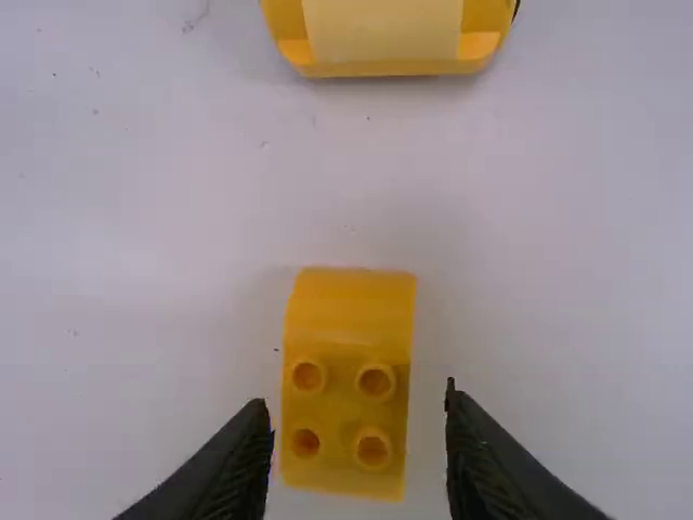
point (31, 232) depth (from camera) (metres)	0.134
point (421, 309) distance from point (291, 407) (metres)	0.044
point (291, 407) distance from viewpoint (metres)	0.101
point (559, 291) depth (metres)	0.114
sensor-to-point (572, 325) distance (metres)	0.114
